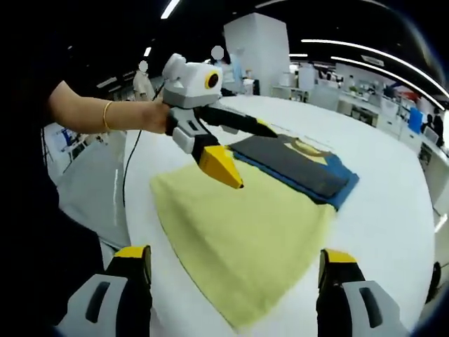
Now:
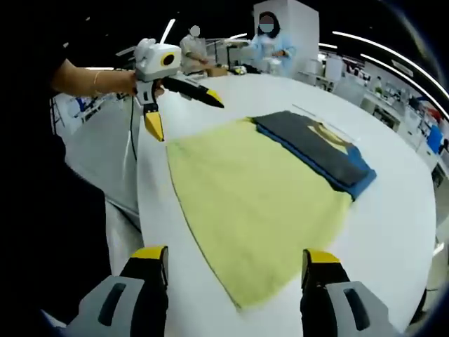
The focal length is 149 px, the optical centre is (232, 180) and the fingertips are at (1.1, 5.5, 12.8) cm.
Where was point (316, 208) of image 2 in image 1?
[298, 226]
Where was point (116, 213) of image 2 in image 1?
[111, 252]
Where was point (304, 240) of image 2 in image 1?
[290, 257]
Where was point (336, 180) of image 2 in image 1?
[317, 194]
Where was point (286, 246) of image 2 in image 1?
[273, 265]
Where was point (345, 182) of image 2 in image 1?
[326, 194]
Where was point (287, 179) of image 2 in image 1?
[267, 202]
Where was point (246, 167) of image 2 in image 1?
[226, 196]
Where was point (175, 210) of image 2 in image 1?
[163, 242]
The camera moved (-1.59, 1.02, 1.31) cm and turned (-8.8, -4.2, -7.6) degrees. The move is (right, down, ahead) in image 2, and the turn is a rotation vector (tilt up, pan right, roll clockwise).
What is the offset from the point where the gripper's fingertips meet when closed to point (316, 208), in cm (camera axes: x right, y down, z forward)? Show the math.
Match in image 1: (298, 226)
Lens distortion: too large to triangulate
Depth by eye ≈ 19.6 cm
Right of the camera ≈ 12.6 cm
Down from the camera ≈ 4.3 cm
Offset = (right, down, depth) - fingertips = (12.6, 4.3, 19.6) - (1.1, 5.5, 12.8) = (11.5, -1.2, 6.8) cm
Between the fingers? no
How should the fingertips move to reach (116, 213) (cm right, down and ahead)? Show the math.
Match in image 1: (111, 252)
Lens distortion: too large to triangulate
Depth by eye ≈ 19.0 cm
Right of the camera ≈ -19.4 cm
Down from the camera ≈ 5.6 cm
Offset = (right, down, depth) - fingertips = (-19.4, 5.6, 19.0) - (1.1, 5.5, 12.8) = (-20.5, 0.1, 6.2) cm
Between the fingers? no
